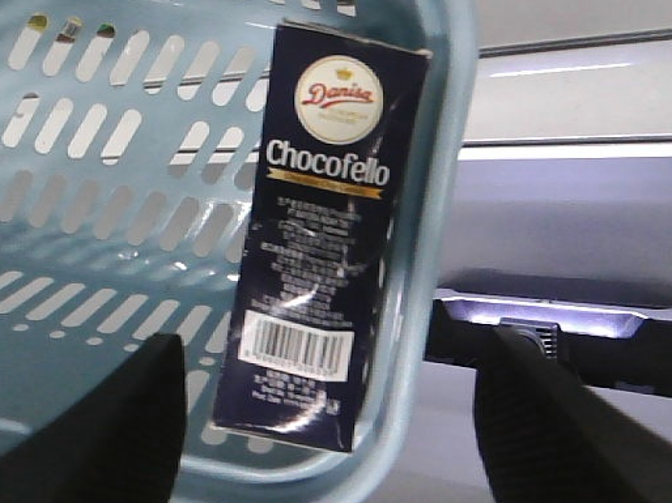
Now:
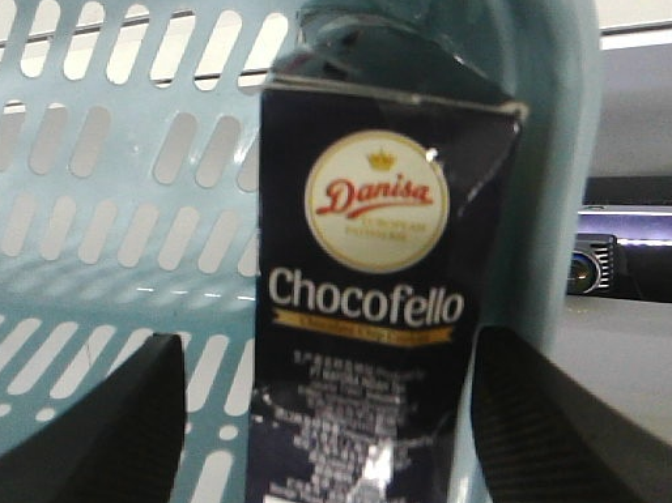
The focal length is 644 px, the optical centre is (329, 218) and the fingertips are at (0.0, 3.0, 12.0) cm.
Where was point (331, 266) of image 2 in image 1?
[307, 139]
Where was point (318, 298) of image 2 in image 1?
[297, 160]
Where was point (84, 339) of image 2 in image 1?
[90, 295]
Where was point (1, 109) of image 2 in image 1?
[53, 104]
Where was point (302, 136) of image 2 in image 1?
[297, 56]
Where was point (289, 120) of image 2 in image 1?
[290, 46]
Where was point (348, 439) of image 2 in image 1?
[308, 262]
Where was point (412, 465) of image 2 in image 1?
[349, 286]
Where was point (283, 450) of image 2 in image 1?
[263, 273]
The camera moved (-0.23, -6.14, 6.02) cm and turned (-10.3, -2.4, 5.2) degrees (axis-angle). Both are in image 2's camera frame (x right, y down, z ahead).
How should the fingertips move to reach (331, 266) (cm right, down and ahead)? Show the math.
Same point in image 1: (307, 139)
Lens distortion: small
Without the rotation = (307, 139) rotated by (10.3, 2.4, -5.2) degrees = (321, 19)
Parallax in y = 19 - 266 = -247 px
Pixels from centre = 19 - 218 = -199 px
Depth = (focal length · move down - pixels from centre · move ahead) / parallax = (644 · (-6.14) - (-199) · 6.02) / (-247) = (-3954.16 - (-1197.98)) / (-247) = -2756.18 / (-247) = 11.2 cm
Right of the camera = (x - centre x) · depth / focal length = (331 - 329) · 11.2 / 644 = 0.0 cm
Down from the camera = (y - centre y) · depth / focal length = (266 - 218) · 11.2 / 644 = 0.8 cm
From the fingertips = (right, down, depth) - fingertips = (0.0, 0.8, 11.2) - (0.0, 3.0, 12.0) = (0.0, -2.2, -0.8) cm
If I closed now, would that point be between the fingertips? no
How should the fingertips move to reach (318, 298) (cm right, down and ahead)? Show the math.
Same point in image 1: (297, 160)
Lens distortion: small
Without the rotation = (297, 160) rotated by (10.3, 2.4, -5.2) degrees = (313, 42)
Parallax in y = 42 - 298 = -256 px
Pixels from centre = 42 - 218 = -176 px
Depth = (focal length · move down - pixels from centre · move ahead) / parallax = (644 · (-6.14) - (-176) · 6.02) / (-256) = (-3954.16 - (-1059.52)) / (-256) = -2894.64 / (-256) = 11.3 cm
Right of the camera = (x - centre x) · depth / focal length = (318 - 329) · 11.3 / 644 = -0.2 cm
Down from the camera = (y - centre y) · depth / focal length = (298 - 218) · 11.3 / 644 = 1.4 cm
From the fingertips = (right, down, depth) - fingertips = (-0.2, 1.4, 11.3) - (0.0, 3.0, 12.0) = (-0.2, -1.6, -0.7) cm
If I closed now, would that point be between the fingertips? maybe
